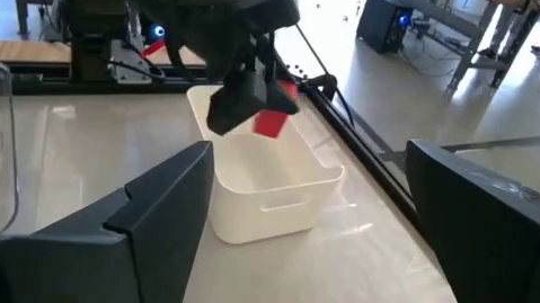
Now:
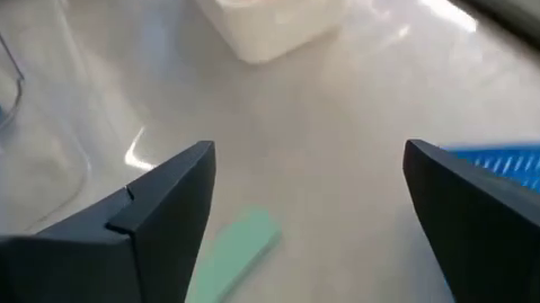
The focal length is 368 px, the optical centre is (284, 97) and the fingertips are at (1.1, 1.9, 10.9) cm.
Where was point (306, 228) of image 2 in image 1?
out of view
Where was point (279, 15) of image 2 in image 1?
[263, 203]
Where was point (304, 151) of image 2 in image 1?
out of view
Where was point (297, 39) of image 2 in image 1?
[272, 231]
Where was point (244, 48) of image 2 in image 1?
[222, 225]
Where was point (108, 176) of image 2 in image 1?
out of view
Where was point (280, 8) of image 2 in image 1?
[267, 201]
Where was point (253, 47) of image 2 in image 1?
[230, 226]
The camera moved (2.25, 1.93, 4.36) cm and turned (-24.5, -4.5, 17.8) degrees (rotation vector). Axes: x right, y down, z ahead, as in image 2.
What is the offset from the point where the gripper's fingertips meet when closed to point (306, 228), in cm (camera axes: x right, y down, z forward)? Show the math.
In image 1: out of view, so can't triangulate
Depth by eye ≈ 26.8 cm
Right of the camera = (x − centre x) × depth ÷ focal length = (306 − 284) × 26.8 ÷ 368 = 1.6 cm
Down from the camera = (y − centre y) × depth ÷ focal length = (228 − 97) × 26.8 ÷ 368 = 9.5 cm
From the fingertips = (right, down, depth) − fingertips = (1.6, 9.5, 26.8) − (1.1, 1.9, 10.9) = (0.5, 7.6, 15.9) cm
Between the fingers? no
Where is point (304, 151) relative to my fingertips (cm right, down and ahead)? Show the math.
In image 1: out of view, so can't triangulate
Depth by eye ≈ 30.5 cm
Right of the camera = (x − centre x) × depth ÷ focal length = (304 − 284) × 30.5 ÷ 368 = 1.7 cm
Down from the camera = (y − centre y) × depth ÷ focal length = (151 − 97) × 30.5 ÷ 368 = 4.5 cm
From the fingertips = (right, down, depth) − fingertips = (1.7, 4.5, 30.5) − (1.1, 1.9, 10.9) = (0.6, 2.6, 19.6) cm
Between the fingers? no
